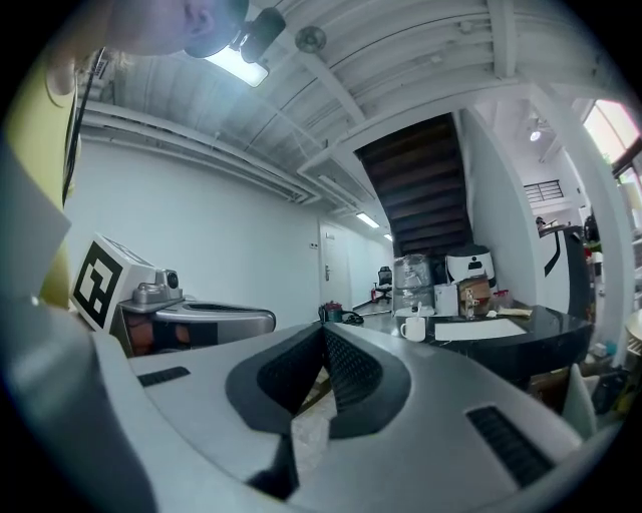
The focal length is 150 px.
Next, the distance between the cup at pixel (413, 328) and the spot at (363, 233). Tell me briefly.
Around 4.38 meters, point to point.

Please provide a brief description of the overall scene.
The photo is a wide-angle view of an indoor space with white walls and a white ceiling with exposed beams and pipes. A grey and black gripper fills the foreground, and a dark table holding assorted items stands to the right. A dark staircase and a white door are visible in the background.

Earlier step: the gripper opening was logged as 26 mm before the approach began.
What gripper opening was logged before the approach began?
26 mm

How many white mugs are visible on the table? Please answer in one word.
One

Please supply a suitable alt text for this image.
Fisheye view from a gripper-mounted camera in a white-walled room with a cluttered dark table.

